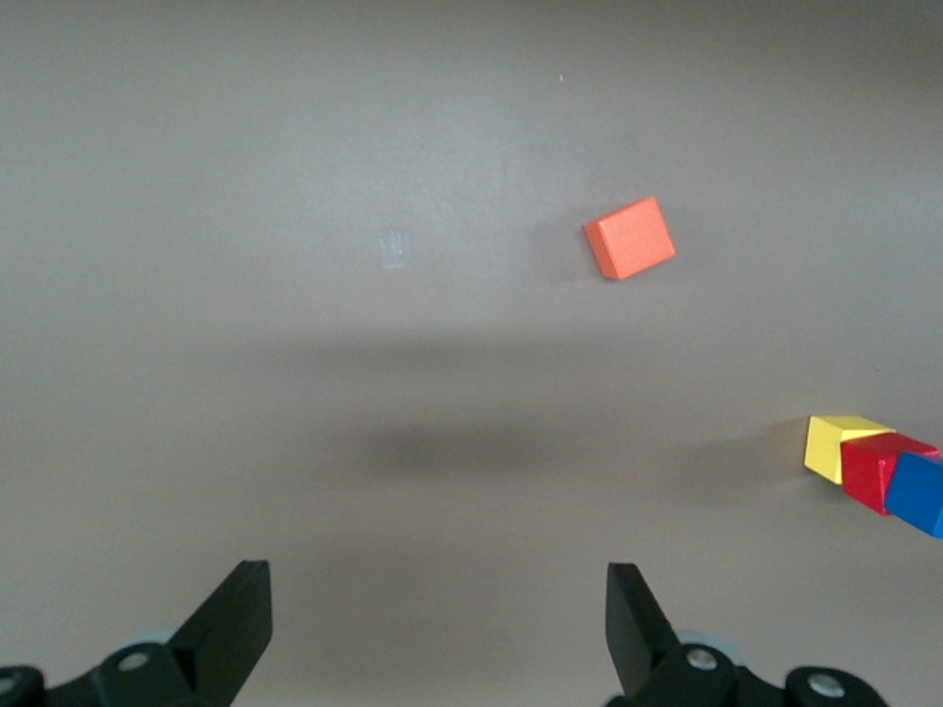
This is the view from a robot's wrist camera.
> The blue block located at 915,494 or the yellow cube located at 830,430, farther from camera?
the yellow cube
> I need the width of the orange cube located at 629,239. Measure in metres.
0.058 m
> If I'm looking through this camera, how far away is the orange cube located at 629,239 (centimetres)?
44.6 cm
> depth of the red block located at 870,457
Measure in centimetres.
45.8 cm
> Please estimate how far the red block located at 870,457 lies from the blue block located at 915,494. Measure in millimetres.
41 mm
